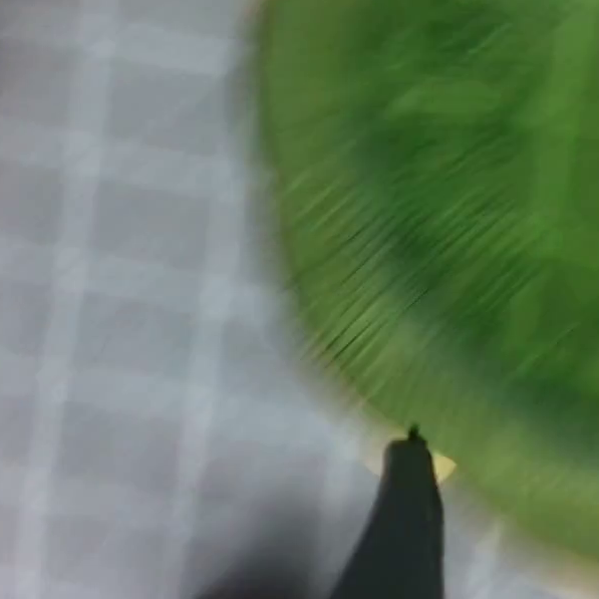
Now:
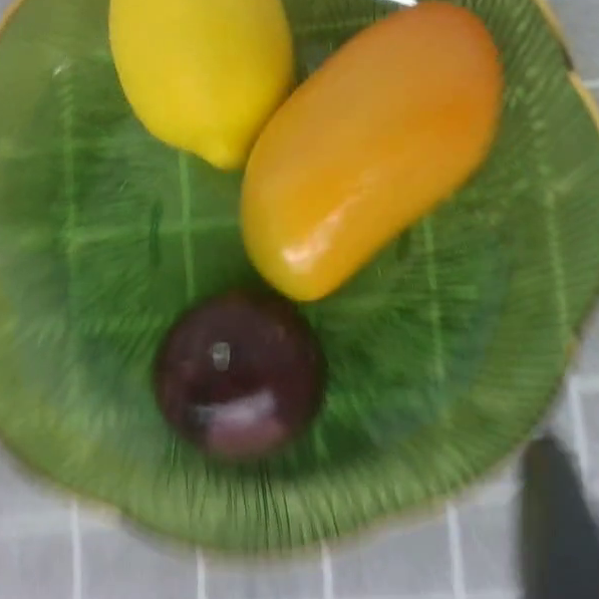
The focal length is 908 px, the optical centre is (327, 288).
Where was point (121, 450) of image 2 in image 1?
[428, 395]
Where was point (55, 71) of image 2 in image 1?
out of view
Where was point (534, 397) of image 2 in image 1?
out of view
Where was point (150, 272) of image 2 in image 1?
[507, 171]
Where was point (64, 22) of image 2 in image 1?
out of view
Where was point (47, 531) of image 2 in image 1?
[301, 452]
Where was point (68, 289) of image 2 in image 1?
[396, 167]
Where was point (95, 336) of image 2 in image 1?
[417, 238]
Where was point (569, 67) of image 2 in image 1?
out of view
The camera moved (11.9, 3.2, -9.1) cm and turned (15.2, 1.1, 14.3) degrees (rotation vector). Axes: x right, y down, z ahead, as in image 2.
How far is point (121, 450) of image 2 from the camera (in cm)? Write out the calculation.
In image 1: (428, 395)
Lens distortion: small
With the camera's turn undone = (428, 395) rotated by (-15.2, -1.1, -14.3) degrees = (473, 621)
Parallax in x = 473 − 121 = 352 px
Pixels from centre = 473 − 327 = 146 px
Depth = (focal length × move right − pixels from centre × move ahead) ÷ parallax = (908 × 11.9 − 146 × (-9.1)) ÷ 352 = (10805.2 − (-1328.6)) ÷ 352 = 12133.8 ÷ 352 = 34.5 cm
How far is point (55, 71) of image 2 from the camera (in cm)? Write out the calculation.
In image 1: out of view, so can't triangulate
Estimated depth ≈ 35.8 cm
